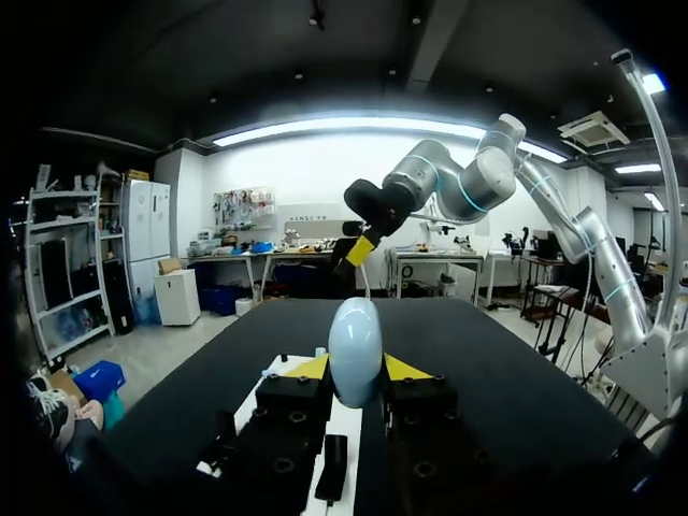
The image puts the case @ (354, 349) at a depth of nine centimetres.
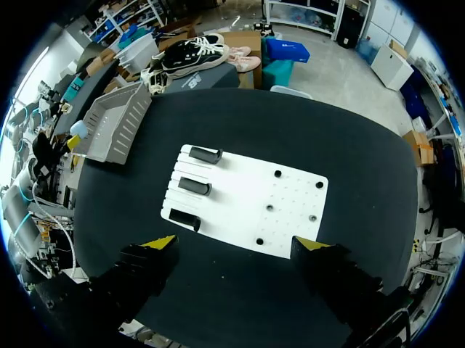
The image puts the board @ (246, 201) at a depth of twenty-six centimetres.
